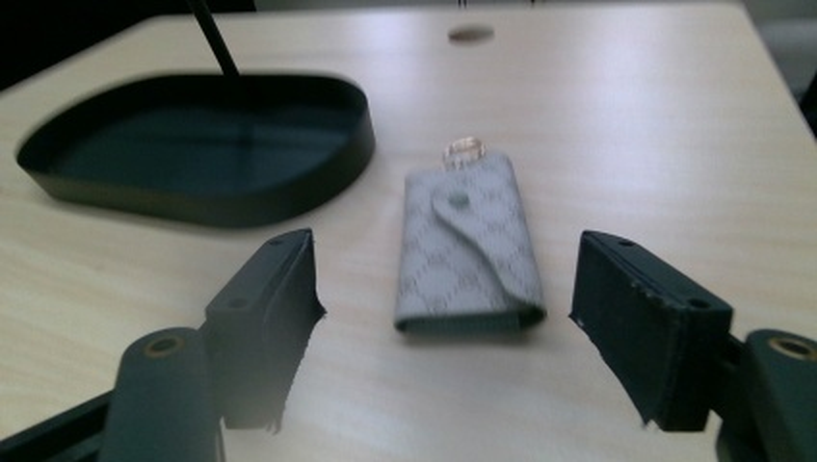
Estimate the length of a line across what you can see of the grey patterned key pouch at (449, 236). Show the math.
Physical size ≈ 6.1 cm
Edges: (403, 236), (528, 236)
Size in pixels = 528 - 403 = 125 px
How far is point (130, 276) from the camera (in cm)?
24.7
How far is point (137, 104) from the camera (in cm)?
40.4
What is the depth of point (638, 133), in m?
0.275
